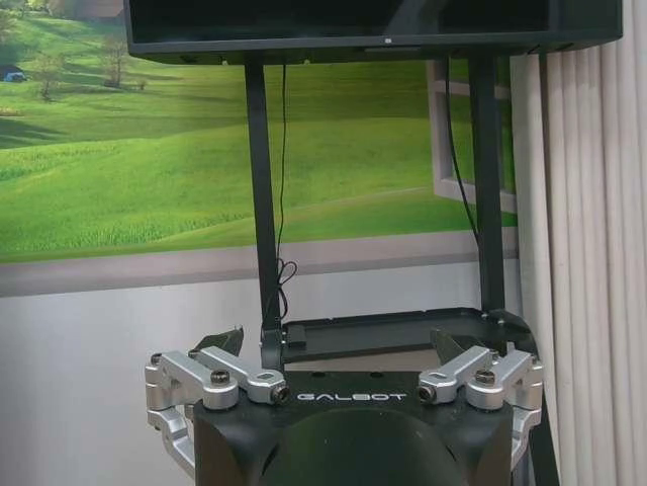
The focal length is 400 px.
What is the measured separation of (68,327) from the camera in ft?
3.24

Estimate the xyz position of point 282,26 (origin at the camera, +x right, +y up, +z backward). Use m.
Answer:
(-0.068, 0.410, -0.731)

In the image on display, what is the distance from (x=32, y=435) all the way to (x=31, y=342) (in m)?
0.24

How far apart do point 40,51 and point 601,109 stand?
1328 millimetres

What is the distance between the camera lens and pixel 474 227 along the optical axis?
97.6 cm

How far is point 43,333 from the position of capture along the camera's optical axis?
98.7 centimetres

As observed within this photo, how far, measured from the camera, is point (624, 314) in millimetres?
889

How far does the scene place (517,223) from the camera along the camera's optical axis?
1.01m

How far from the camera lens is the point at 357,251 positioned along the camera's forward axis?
3.313 feet

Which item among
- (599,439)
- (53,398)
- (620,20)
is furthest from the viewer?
(53,398)

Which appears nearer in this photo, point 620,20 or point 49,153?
point 620,20

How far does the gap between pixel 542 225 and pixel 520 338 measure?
0.30m

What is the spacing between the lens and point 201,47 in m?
0.72

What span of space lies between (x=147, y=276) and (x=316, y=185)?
0.48 metres

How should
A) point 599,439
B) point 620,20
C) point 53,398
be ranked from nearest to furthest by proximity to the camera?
point 620,20, point 599,439, point 53,398

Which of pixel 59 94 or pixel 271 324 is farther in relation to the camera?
pixel 59 94

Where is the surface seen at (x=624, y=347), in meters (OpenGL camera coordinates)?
(0.696, -0.231, -0.891)

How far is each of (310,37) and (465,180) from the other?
52.4cm

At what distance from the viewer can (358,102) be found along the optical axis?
99.2cm

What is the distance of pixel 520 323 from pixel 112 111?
3.458ft

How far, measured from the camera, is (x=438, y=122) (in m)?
1.00

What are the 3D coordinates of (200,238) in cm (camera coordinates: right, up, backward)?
(-29.7, 2.0, -99.2)
